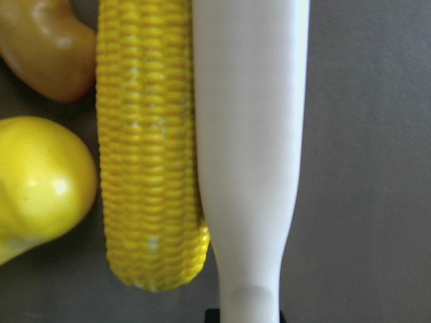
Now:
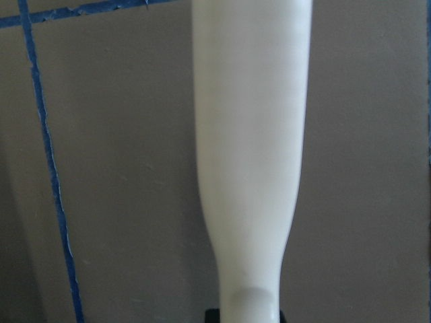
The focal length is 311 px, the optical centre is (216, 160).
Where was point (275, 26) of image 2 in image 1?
moved
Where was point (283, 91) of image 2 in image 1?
moved
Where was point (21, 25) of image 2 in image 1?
out of view
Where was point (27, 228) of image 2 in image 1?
out of view
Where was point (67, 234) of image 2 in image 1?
out of view
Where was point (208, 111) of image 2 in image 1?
moved
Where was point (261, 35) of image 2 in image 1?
moved
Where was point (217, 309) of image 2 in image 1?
on the gripper
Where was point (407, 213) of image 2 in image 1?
out of view
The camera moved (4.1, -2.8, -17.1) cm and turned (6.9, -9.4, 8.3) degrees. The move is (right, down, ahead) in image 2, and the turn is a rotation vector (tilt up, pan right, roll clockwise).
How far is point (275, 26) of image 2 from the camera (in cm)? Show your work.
In image 1: it moved, so can't triangulate
Estimated depth: about 11.3 cm
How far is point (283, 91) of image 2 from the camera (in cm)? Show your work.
In image 1: it moved, so can't triangulate
Estimated depth: about 11.6 cm
